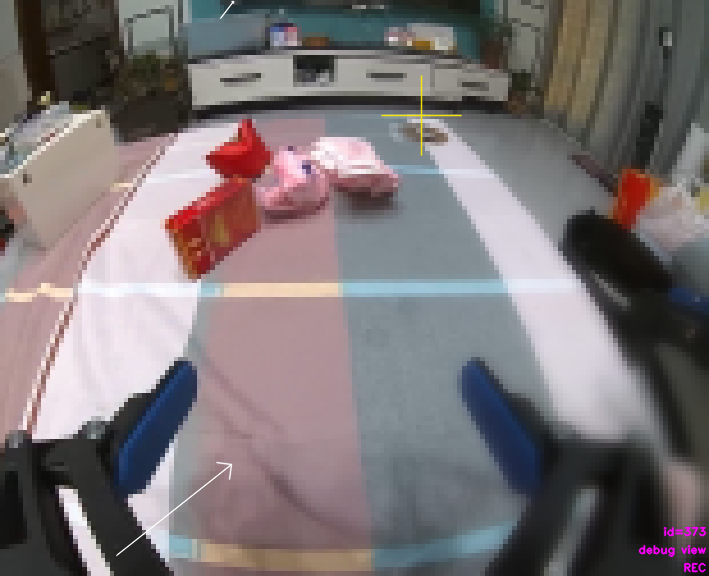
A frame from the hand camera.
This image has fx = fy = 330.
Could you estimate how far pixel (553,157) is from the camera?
About 158.2 cm.
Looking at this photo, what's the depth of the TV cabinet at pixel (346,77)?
About 157.6 cm.
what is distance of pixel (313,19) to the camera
About 146.2 cm.
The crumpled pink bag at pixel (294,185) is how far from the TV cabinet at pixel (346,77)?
About 168.6 cm.
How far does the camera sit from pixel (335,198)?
About 35.9 cm.
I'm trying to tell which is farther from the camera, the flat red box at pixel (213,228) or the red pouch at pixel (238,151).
The red pouch.
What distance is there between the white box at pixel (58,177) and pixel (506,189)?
About 60.0 cm.
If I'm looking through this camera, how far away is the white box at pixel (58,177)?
About 26.0 cm.
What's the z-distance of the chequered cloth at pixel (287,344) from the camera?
About 23.3 cm.
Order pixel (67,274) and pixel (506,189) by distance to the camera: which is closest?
Pixel (67,274).
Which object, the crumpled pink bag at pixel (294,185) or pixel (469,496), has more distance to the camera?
The crumpled pink bag at pixel (294,185).
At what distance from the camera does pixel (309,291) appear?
About 26.7 cm.
